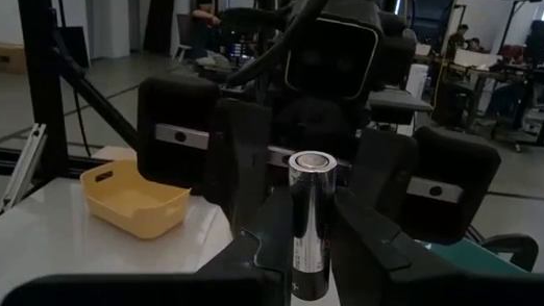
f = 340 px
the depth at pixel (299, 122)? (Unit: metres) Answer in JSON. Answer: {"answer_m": 0.185}
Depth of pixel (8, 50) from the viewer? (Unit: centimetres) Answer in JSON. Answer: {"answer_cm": 432.9}
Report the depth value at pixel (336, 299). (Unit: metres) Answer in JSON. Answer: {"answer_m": 0.421}
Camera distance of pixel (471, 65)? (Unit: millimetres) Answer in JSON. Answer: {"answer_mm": 4447}
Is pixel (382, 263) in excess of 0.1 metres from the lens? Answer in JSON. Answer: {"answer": false}
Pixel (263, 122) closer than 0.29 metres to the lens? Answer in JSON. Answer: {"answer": true}
